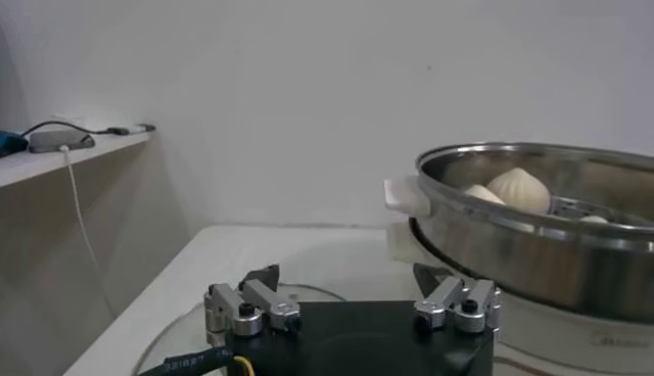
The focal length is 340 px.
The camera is 0.326 m above the table.
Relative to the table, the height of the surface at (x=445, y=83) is 0.294 m.
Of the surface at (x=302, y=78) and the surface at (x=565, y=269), the surface at (x=565, y=269) is lower.
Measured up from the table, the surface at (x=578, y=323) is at 0.143 m.
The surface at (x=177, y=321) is 0.000 m above the table.
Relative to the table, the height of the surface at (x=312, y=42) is 0.368 m.
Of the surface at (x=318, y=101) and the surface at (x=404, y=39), the surface at (x=318, y=101) is lower.
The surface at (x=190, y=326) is 0.000 m above the table.
